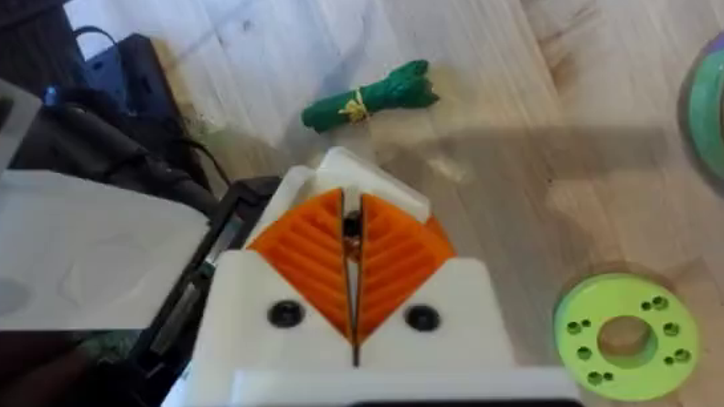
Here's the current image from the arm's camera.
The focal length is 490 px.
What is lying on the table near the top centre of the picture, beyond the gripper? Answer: A green bundle tied with a yellow band
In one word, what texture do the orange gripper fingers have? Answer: Ridged
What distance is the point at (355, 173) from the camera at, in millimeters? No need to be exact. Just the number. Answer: 215
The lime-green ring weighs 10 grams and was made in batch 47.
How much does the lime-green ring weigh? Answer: 10 grams
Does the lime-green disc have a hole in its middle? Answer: Yes, it does
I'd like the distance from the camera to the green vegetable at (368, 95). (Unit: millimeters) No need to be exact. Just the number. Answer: 358
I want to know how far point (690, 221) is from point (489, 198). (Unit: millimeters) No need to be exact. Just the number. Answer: 133
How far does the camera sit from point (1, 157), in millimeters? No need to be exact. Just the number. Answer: 137
